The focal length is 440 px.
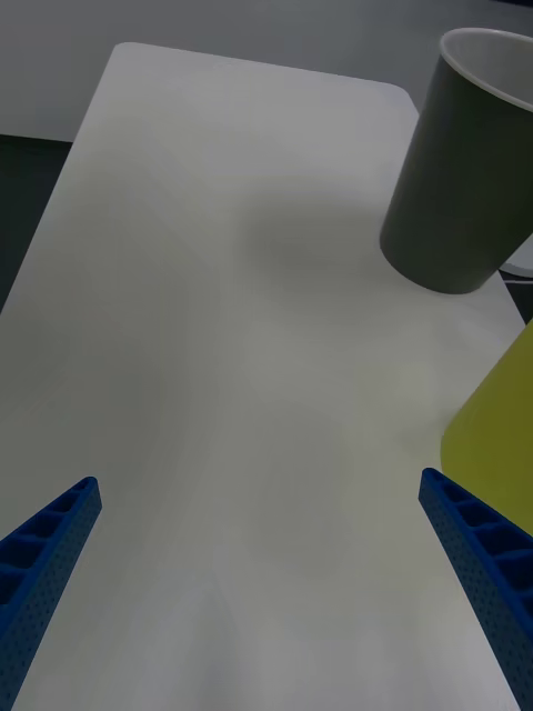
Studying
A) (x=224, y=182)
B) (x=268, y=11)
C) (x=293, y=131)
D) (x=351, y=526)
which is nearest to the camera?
(x=351, y=526)

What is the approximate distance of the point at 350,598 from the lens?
0.33 metres

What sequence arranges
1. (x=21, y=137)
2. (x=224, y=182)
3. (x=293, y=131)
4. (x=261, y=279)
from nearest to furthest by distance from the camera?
(x=261, y=279) < (x=224, y=182) < (x=293, y=131) < (x=21, y=137)

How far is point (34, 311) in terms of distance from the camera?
40.8 cm

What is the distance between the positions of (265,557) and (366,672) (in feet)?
0.35

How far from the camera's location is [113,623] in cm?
28.8

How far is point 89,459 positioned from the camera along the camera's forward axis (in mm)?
345

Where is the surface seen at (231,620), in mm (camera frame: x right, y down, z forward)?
(-22, 185, 307)

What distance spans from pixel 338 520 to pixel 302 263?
0.30 m

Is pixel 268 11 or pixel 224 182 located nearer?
pixel 224 182

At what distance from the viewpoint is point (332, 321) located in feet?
1.58

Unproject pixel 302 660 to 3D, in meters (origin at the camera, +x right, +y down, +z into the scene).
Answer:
(0.029, 0.212, 0.303)

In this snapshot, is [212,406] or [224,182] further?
[224,182]

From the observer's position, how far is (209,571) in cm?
31.9

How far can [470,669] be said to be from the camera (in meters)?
0.33

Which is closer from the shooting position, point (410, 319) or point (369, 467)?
point (369, 467)

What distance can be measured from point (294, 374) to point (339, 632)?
0.720 feet

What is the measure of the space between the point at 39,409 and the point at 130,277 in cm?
16.9

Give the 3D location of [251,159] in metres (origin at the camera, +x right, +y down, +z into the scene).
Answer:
(-0.015, -0.294, 0.641)

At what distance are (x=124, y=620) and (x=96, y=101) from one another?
699mm

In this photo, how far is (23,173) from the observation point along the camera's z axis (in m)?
1.66

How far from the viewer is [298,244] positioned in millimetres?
545

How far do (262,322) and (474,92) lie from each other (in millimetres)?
282
